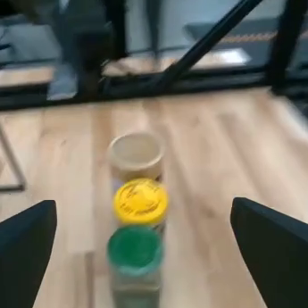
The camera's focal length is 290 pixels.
Question: Depth reading at the green-lidded jar @ 136,259? Roughly is fine.
Answer: Roughly 22cm.

Question: tell me up or down in the wrist image to point at the green-lidded jar @ 136,259
Answer: Down.

